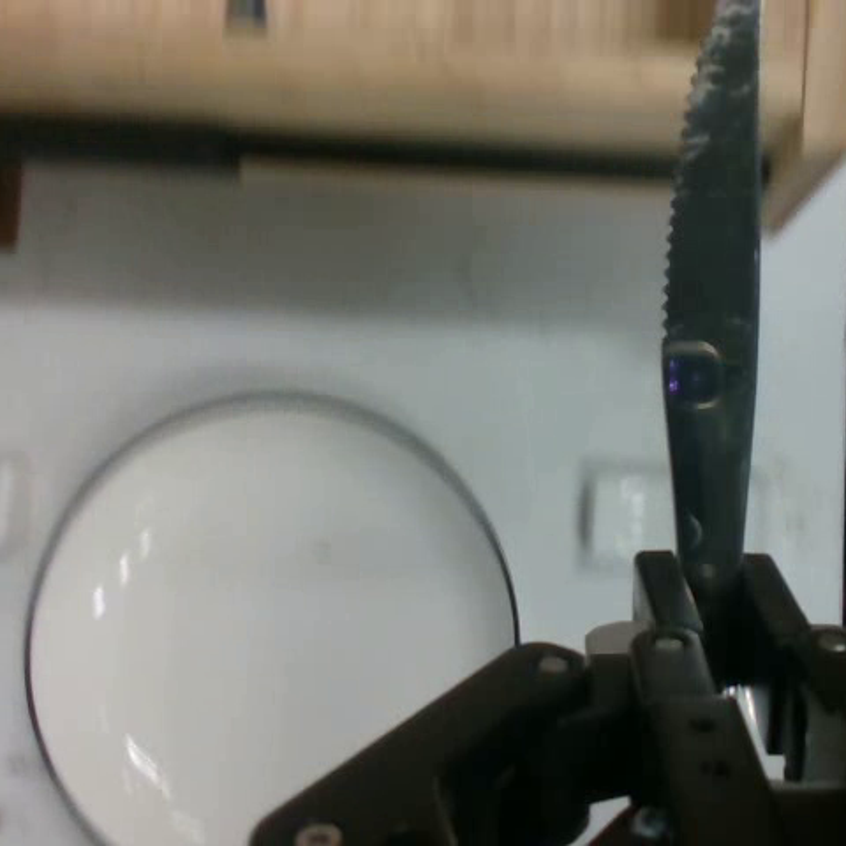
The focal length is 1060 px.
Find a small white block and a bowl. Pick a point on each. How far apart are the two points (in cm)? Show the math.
Small white block: at (621, 513), depth ≈ 40.8 cm
Bowl: at (263, 617), depth ≈ 41.5 cm
Difference in the image plane ≈ 14.4 cm
Depth difference = 41.5 - 40.8 = 0.7 cm
Distance = √(difference in the image plane² + depth difference²) = √(14.4² + 0.7²) = 14.4 cm
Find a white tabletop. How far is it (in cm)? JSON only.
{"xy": [406, 284], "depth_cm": 43.4}
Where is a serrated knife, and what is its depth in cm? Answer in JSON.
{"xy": [714, 298], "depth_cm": 17.5}
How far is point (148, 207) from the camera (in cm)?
43.6
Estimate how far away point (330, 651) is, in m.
0.415
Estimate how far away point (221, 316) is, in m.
0.431
